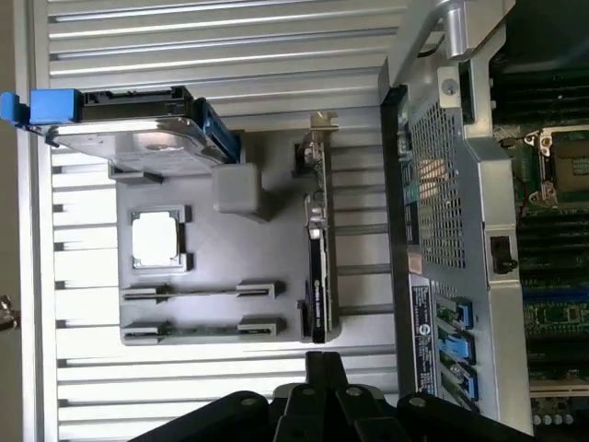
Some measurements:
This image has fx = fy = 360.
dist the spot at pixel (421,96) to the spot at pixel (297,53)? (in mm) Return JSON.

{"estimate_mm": 154}

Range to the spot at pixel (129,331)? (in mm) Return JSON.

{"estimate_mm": 336}

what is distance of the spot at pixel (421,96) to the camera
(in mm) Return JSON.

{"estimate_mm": 276}

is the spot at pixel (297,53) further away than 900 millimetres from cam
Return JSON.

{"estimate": false}

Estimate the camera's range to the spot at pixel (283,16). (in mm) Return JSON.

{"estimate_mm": 374}

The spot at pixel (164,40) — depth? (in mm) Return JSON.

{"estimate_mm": 380}

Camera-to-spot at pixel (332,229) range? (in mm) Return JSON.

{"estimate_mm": 362}

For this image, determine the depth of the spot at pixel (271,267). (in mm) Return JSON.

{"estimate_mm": 354}

